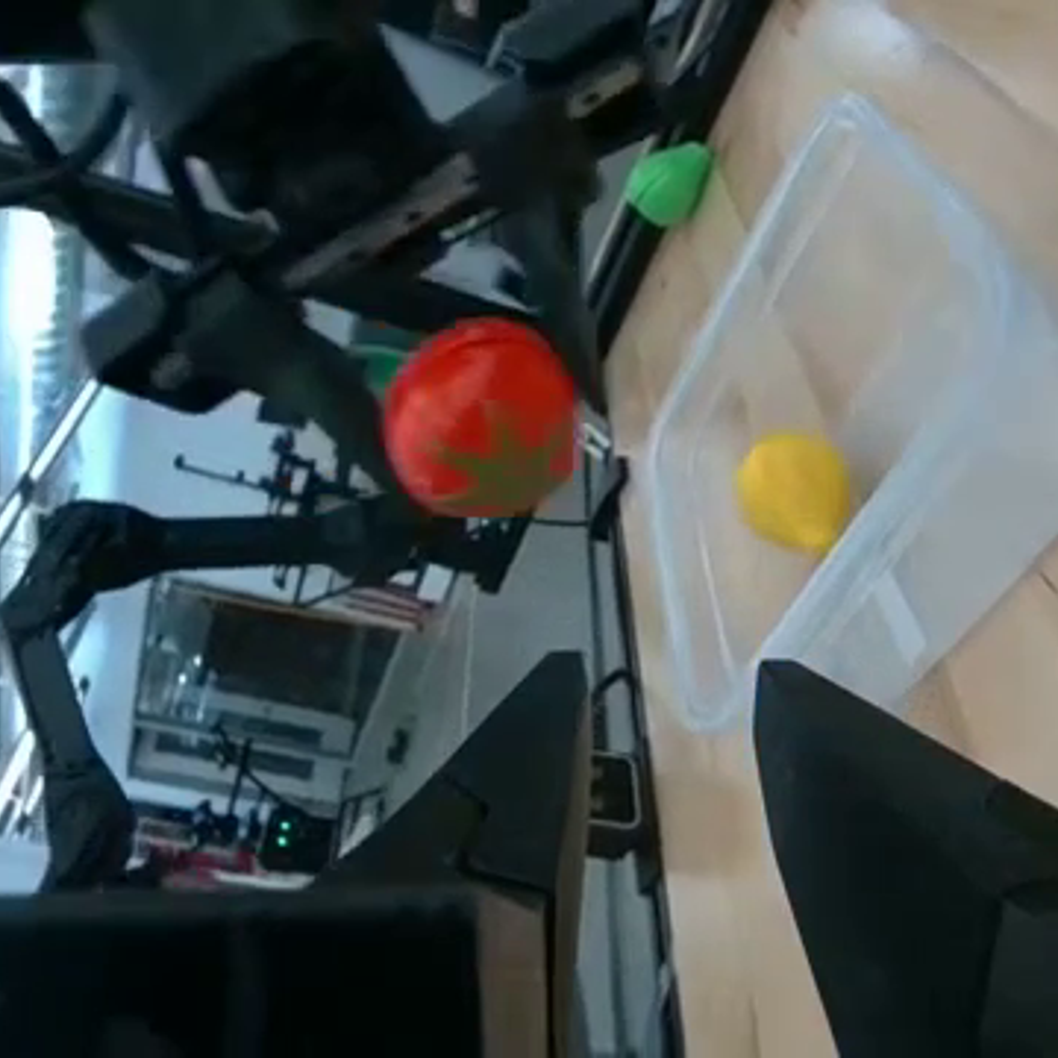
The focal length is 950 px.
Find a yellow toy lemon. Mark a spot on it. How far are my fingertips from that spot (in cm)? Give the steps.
Where the fingertips would meet: pixel (657, 699), depth: about 10.9 cm
Yellow toy lemon: pixel (792, 474), depth: about 36.0 cm
Ahead = object depth - fingertip depth = 36.0 - 10.9 = 25.1 cm
Right of the fingertips: about 7.5 cm
Down from the fingertips: about -4.2 cm
Distance = sqrt(ahead^2 + right^2 + down^2) = sqrt(25.1^2 + 7.5^2 + (-4.2)^2) = 26.5 cm
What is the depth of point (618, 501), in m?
0.668
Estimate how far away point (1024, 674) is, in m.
0.271
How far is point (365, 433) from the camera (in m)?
0.270
